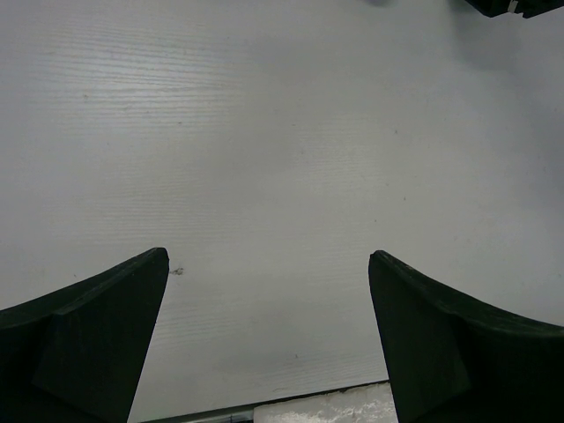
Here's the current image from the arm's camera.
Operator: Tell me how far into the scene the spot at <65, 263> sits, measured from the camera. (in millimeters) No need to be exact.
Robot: 284 mm
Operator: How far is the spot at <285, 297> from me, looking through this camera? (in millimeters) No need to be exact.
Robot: 330 mm
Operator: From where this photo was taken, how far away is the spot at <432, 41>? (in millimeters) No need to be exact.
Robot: 343 mm
